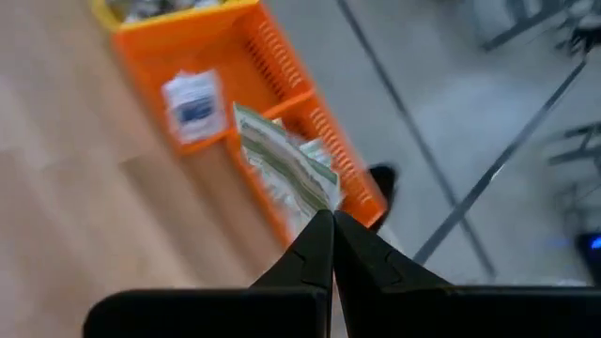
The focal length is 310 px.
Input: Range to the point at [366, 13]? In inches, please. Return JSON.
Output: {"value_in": 73.2}
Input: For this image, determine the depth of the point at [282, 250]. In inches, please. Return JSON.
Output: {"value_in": 12.9}
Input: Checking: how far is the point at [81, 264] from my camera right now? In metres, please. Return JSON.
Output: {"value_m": 0.239}
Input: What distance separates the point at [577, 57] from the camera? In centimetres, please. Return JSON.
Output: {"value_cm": 349.7}
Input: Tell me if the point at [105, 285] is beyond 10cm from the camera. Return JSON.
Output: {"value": true}
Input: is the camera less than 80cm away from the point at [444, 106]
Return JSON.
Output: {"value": false}
